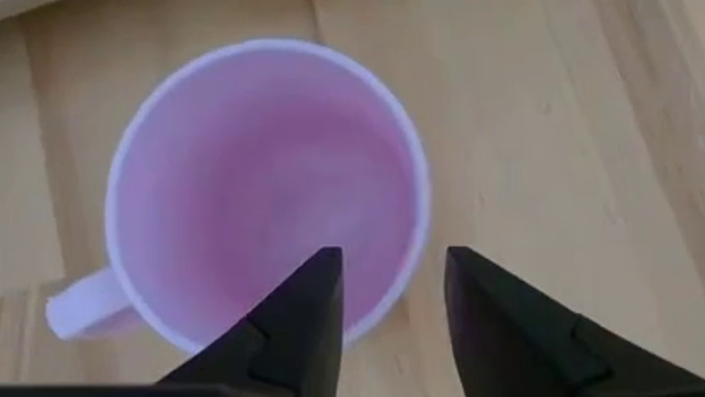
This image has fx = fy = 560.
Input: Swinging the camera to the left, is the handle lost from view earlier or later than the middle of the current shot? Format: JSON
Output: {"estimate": "later"}
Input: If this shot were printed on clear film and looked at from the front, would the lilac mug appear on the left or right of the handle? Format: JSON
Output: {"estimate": "right"}
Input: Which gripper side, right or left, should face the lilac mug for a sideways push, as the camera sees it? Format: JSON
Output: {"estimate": "left"}
